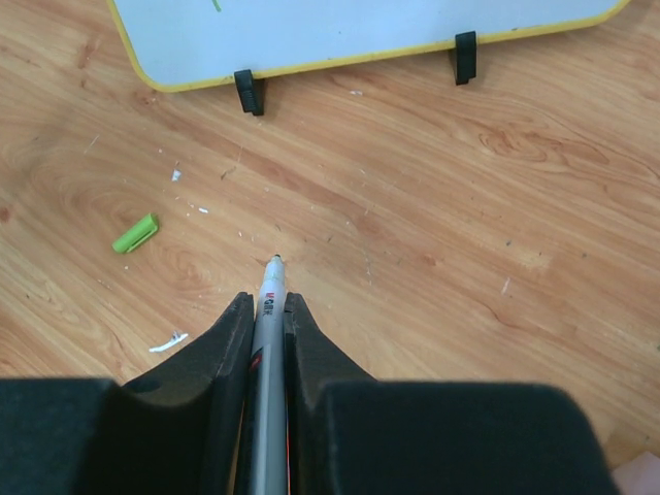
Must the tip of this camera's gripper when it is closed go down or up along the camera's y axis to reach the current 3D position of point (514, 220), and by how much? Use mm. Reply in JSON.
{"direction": "up", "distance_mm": 37}

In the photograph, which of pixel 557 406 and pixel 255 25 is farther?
pixel 255 25

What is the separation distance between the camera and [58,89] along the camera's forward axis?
39.6 cm

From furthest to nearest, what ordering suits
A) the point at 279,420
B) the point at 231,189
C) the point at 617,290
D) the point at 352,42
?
the point at 231,189
the point at 352,42
the point at 617,290
the point at 279,420

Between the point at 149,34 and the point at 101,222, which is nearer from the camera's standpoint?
the point at 149,34

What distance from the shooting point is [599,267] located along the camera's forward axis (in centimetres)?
29.8

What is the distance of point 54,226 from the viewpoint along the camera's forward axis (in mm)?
364

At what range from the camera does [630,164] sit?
1.013 ft

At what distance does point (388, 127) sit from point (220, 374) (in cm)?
29.0

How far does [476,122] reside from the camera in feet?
1.08

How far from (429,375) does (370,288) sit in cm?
6.9

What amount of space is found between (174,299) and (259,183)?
11.2 cm

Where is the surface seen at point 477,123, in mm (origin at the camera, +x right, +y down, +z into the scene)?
(106, -90, 330)

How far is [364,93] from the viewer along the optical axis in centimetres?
34.8

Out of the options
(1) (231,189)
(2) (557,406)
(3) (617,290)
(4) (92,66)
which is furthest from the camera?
(4) (92,66)

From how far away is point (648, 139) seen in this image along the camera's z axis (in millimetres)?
310

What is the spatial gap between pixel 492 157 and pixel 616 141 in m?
0.08

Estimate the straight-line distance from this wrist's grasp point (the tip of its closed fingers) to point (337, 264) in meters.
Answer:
0.18

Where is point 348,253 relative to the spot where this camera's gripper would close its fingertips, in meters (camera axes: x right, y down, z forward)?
(0.032, -0.015, 0.175)

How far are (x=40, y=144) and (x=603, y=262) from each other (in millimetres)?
463

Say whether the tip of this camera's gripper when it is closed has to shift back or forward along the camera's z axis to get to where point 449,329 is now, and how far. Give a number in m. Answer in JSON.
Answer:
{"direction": "forward", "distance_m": 0.154}

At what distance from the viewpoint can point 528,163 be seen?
1.045 ft

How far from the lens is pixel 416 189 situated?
326 millimetres

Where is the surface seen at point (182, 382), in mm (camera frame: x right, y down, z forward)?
(-25, 23, 74)

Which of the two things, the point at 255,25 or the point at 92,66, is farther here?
the point at 92,66

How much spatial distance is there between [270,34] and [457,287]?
0.725ft

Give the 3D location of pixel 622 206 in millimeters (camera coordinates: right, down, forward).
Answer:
(188, -26, 304)
